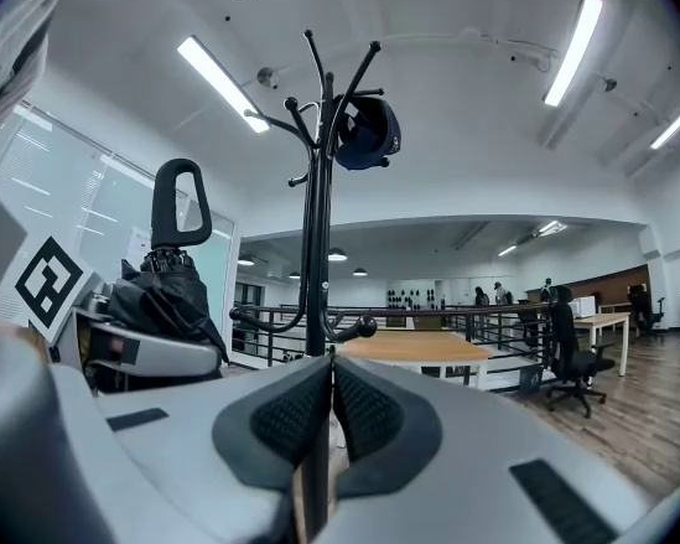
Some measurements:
Estimate the distance from the camera to the spot at pixel (470, 145). Use m. Digits only. 2.01
Compare the spot at pixel (238, 176) with the spot at pixel (164, 327): which one is closer to the camera? spot at pixel (164, 327)
Identify the one closer to the camera: the spot at pixel (224, 272) or the spot at pixel (254, 139). spot at pixel (254, 139)
Tell me how far into the scene the spot at pixel (387, 193) sits, measured from the camera. Use m. Digits only. 2.54
So how far away from us is the spot at pixel (238, 211) in this picture in m? Digits only. 3.01
